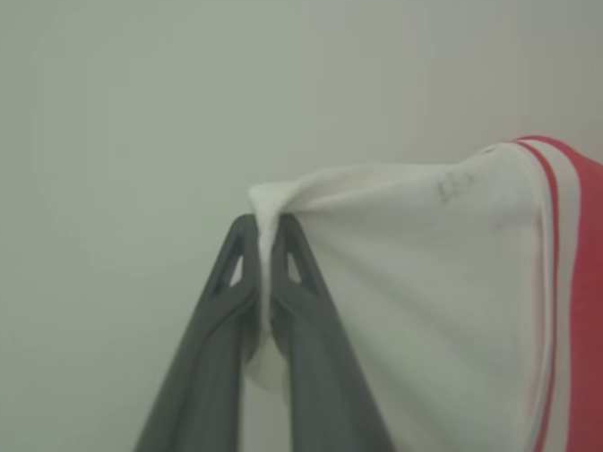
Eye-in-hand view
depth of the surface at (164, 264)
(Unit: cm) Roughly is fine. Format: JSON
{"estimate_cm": 27}
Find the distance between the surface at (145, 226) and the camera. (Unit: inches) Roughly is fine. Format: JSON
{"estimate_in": 10}
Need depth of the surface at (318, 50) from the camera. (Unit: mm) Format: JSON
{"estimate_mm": 259}
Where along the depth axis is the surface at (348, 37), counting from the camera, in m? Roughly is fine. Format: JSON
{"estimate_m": 0.26}
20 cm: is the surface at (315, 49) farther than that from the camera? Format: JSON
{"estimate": true}
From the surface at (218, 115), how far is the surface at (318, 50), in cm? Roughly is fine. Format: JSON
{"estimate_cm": 7}
